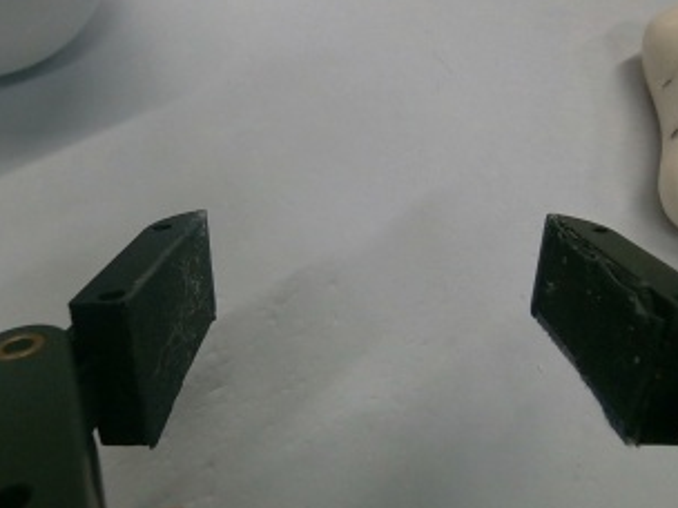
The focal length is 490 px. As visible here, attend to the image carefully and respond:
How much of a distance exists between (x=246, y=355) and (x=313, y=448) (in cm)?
2.9

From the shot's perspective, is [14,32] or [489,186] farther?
[489,186]

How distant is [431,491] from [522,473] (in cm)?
2.5

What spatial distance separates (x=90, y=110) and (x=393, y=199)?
96 millimetres

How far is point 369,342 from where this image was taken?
131mm

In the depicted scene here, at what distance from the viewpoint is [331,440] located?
0.120 meters

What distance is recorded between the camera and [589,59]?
0.187m

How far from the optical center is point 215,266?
0.134 metres

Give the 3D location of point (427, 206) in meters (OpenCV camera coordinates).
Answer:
(0.027, -0.015, 0.150)

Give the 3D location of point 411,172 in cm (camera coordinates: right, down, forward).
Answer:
(2.3, -2.6, 15.4)

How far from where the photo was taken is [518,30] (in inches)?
7.39

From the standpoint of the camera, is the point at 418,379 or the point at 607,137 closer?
the point at 418,379

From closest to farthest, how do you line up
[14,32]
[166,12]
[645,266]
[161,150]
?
[645,266]
[14,32]
[161,150]
[166,12]

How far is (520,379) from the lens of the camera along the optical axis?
133mm

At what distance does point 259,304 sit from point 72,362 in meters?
0.065

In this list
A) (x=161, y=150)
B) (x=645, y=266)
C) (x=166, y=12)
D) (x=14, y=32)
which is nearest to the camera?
(x=645, y=266)

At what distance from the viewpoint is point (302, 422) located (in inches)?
4.74

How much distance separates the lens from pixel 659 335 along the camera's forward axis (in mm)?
72

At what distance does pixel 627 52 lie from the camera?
0.629ft

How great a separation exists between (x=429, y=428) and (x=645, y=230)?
3.98 inches

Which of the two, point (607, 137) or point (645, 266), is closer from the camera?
point (645, 266)

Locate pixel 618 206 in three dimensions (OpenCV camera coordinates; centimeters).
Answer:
(9.4, -1.6, 16.1)

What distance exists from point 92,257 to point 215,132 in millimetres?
52
